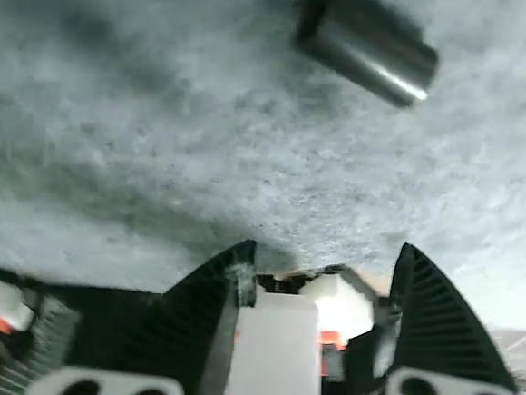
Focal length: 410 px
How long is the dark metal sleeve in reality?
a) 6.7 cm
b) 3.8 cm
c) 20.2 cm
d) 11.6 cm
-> b) 3.8 cm
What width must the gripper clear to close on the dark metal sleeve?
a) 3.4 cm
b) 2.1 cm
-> b) 2.1 cm
